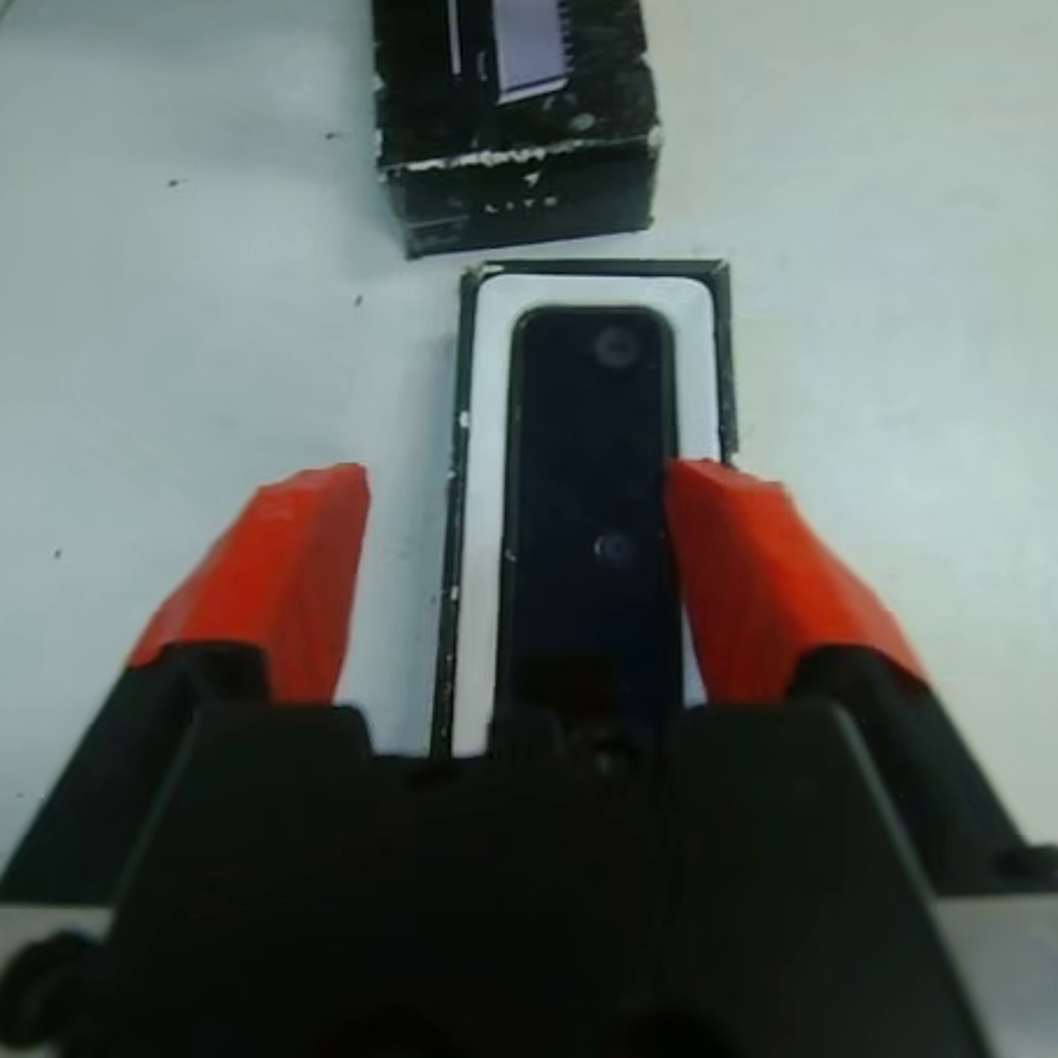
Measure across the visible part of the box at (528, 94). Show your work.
Real size ≈ 5.2 cm
Edge pixels: (378, 99), (654, 91)
Size in the image = √((654 − 378)² + (99 − 91)²) = 276 px
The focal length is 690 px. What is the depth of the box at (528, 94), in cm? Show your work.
Depth = focal length × real size / size in the image = 690 × 5.2 / 276 = 13.0 cm
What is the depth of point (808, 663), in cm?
7.4
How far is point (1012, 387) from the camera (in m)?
0.136
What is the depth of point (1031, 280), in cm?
14.1
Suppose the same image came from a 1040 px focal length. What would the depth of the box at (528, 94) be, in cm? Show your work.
Depth = focal length × real size / size in the image = 1040 × 5.2 / 276 = 19.6 cm
